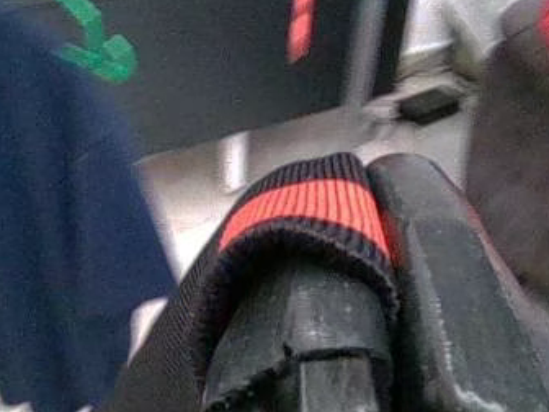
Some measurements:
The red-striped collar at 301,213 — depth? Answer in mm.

roughly 66 millimeters

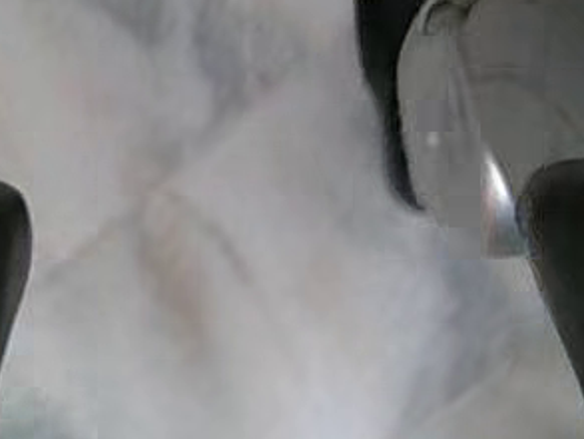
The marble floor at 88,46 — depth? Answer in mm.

roughly 589 millimeters

